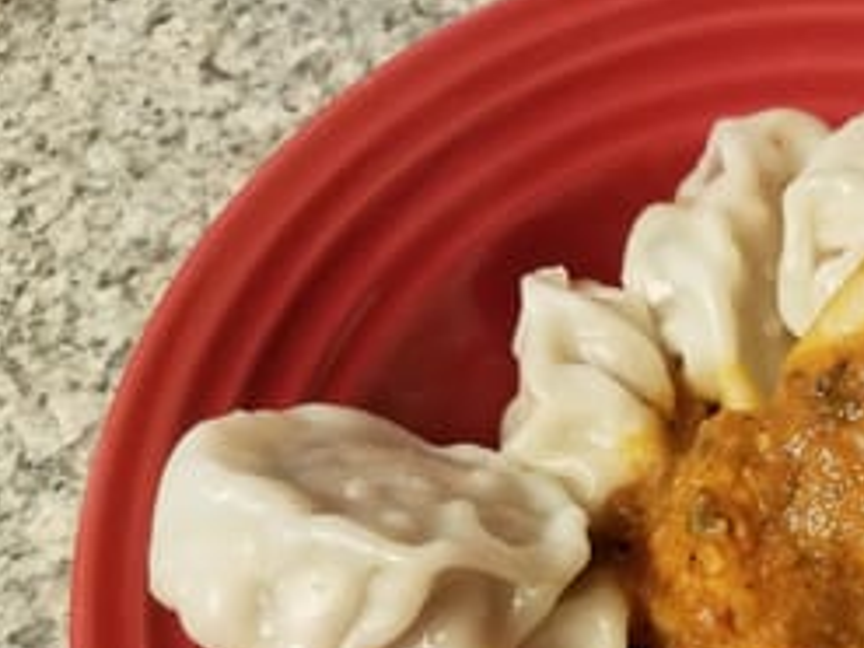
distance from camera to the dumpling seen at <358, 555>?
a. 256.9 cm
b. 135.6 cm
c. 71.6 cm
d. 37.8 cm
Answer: d. 37.8 cm
